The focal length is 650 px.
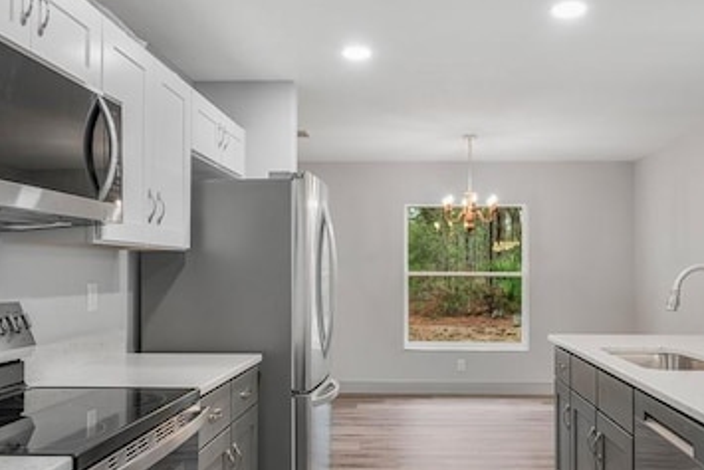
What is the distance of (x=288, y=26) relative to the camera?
3178mm

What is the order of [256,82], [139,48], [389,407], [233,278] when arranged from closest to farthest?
[139,48]
[233,278]
[256,82]
[389,407]

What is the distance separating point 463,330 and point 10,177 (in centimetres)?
569

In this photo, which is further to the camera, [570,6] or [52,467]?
[570,6]

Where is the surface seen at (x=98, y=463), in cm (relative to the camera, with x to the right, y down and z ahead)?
(-55, 50, 143)

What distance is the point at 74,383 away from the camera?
2.30 m

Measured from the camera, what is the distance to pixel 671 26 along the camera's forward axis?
304 centimetres

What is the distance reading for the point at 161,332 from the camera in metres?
3.16

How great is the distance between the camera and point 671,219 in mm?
5619

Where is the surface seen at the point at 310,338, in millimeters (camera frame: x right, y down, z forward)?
(-193, 499, 3129)

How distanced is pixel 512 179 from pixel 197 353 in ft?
15.1

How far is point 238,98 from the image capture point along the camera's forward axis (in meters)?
4.11

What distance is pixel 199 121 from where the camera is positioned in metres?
3.20

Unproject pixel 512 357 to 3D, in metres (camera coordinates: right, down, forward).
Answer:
(1.69, 1.29, 6.64)

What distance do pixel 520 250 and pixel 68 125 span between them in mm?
5557

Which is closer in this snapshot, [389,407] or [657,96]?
[657,96]

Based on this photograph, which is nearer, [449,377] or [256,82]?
[256,82]

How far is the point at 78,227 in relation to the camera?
88.6 inches

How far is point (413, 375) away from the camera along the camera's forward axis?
670 centimetres

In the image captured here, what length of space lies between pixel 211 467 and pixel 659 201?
5.07 m

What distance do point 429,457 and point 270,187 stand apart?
7.80 feet

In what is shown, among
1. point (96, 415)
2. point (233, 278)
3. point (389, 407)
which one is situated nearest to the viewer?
point (96, 415)

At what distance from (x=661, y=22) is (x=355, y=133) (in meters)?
2.95
